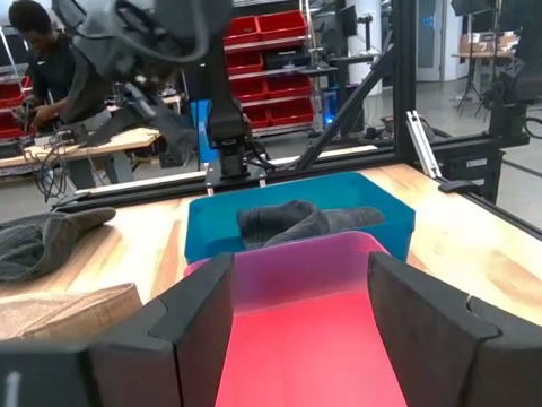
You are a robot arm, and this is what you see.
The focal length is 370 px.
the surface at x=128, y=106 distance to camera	14.0 in.
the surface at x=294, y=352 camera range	12.9 in.
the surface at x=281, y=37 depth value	184.6 in.
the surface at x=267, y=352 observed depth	13.1 in.
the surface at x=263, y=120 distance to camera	191.6 in.
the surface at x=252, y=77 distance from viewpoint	185.5 in.
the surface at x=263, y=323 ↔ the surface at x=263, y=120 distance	183.6 in.
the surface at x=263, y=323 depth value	14.5 in.
